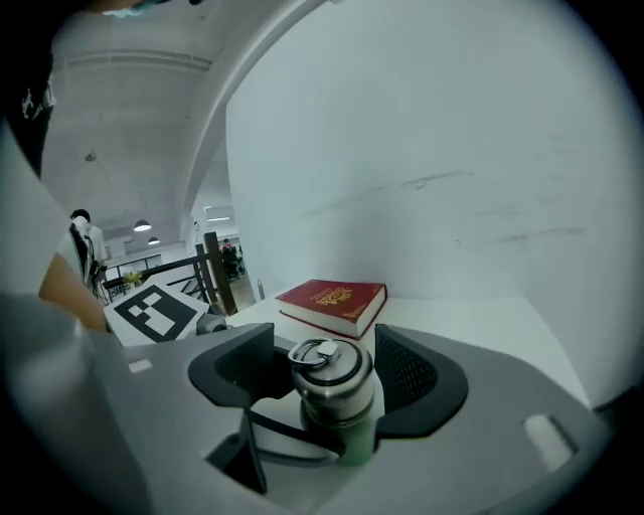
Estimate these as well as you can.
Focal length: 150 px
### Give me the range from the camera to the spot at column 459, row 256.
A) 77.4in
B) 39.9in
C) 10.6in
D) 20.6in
C)

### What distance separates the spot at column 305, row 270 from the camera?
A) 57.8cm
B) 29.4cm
A)

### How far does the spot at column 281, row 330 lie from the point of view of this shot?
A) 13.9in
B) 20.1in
A)

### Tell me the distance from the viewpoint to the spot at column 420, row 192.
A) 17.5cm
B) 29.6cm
B)

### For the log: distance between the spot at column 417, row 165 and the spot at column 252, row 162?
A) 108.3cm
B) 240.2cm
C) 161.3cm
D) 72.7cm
D)

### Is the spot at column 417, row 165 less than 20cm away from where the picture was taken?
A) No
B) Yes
A)

